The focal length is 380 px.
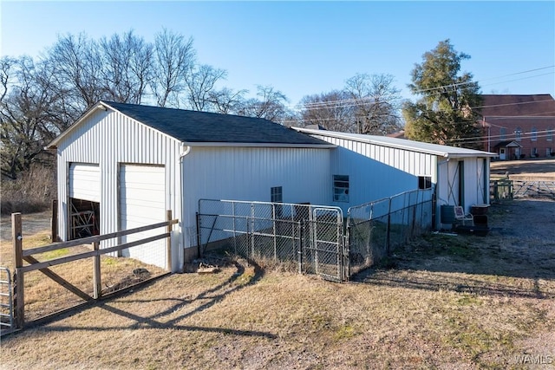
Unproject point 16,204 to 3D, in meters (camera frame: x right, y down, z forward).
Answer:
(-14.15, 1.08, 20.80)

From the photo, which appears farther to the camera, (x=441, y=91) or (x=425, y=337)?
(x=441, y=91)

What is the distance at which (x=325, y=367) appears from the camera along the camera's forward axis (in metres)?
4.75

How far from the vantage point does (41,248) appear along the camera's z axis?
684 cm

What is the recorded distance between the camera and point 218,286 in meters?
8.19

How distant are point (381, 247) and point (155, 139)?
6575 mm

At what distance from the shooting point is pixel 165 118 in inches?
466

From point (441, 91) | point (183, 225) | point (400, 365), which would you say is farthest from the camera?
point (441, 91)

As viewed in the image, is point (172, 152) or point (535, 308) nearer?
point (535, 308)

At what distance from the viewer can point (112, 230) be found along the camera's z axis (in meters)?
11.6

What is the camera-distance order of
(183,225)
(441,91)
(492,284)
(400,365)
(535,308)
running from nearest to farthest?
(400,365) < (535,308) < (492,284) < (183,225) < (441,91)

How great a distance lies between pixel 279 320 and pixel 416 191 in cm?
844

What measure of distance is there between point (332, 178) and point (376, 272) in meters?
7.46

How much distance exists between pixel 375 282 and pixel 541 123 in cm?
5864

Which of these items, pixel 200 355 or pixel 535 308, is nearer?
pixel 200 355

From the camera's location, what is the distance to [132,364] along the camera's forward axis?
502cm

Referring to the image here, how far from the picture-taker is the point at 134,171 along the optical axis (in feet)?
35.9

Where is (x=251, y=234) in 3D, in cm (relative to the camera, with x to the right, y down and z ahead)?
(-66, 123, 959)

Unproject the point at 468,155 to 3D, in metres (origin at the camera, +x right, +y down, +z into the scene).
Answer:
(7.31, -1.13, 14.70)

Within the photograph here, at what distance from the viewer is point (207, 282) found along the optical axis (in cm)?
848

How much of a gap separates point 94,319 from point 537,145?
205 feet

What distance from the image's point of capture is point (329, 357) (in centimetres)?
500

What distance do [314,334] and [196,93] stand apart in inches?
1573
